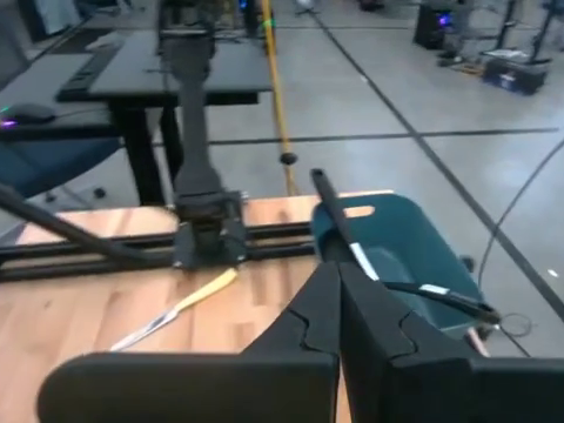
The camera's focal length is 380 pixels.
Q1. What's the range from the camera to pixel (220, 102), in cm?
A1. It's roughly 101.4 cm from the lens.

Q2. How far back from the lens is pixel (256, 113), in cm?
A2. The depth is 322.6 cm.

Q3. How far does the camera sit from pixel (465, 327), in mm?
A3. Somewhere near 443 mm.

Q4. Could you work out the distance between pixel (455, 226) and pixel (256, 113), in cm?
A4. 187.7 cm or so.

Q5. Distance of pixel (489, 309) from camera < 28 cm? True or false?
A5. false

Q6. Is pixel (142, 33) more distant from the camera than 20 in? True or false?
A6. true

